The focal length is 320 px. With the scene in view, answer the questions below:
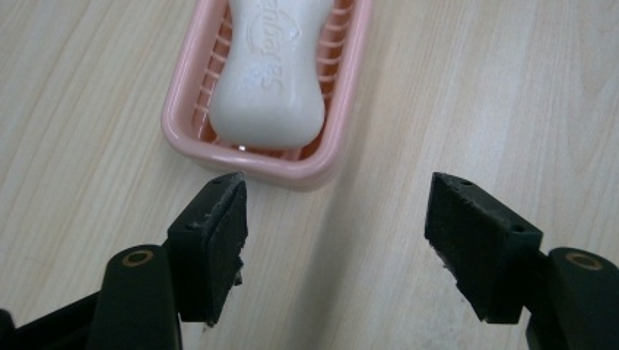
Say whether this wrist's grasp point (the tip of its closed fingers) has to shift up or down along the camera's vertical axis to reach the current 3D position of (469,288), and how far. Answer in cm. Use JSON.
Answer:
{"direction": "down", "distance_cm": 2.1}

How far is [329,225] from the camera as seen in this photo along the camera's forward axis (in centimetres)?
16.5

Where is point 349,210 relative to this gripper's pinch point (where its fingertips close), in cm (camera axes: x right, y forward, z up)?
(1.1, 5.2, -1.1)

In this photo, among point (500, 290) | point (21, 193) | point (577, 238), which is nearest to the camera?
point (500, 290)

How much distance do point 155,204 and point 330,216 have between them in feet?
0.314

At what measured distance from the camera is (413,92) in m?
0.175

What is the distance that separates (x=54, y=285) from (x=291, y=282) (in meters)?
0.128

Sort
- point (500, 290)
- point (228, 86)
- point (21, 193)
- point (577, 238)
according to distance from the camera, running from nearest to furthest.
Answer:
point (500, 290), point (228, 86), point (577, 238), point (21, 193)

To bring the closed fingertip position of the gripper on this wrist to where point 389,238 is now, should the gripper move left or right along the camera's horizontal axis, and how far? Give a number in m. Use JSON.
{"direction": "right", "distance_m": 0.031}

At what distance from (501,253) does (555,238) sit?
4.74 inches

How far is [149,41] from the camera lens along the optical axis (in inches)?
7.51

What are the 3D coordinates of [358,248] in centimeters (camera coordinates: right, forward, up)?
(2.5, 16.2, -3.8)

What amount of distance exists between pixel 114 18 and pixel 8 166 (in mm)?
108

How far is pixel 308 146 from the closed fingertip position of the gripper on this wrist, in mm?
38

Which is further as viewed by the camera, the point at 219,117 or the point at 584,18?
the point at 584,18

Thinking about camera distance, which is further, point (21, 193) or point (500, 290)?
point (21, 193)

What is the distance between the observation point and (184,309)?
71mm

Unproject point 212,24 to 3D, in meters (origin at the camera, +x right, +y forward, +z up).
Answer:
(-0.050, 0.162, 0.078)

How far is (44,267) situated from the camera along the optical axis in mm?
171

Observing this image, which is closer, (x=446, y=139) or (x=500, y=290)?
(x=500, y=290)

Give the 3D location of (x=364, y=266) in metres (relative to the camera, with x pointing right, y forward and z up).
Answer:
(0.028, 0.161, -0.046)

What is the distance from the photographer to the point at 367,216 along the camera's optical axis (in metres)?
0.165

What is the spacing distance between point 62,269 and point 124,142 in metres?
0.076

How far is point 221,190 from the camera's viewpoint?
0.087 m

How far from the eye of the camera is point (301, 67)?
13.3cm

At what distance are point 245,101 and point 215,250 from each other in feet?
0.247

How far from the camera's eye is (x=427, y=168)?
6.57 inches
